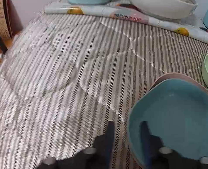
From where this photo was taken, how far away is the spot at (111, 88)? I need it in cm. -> 18.4 centimeters
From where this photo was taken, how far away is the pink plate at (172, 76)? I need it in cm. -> 16.4 centimeters
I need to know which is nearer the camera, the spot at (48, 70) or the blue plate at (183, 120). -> the blue plate at (183, 120)
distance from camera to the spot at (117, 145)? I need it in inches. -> 5.7 inches
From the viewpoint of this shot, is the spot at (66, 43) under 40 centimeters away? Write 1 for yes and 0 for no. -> 1
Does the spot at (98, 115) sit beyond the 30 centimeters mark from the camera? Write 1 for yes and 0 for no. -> 0
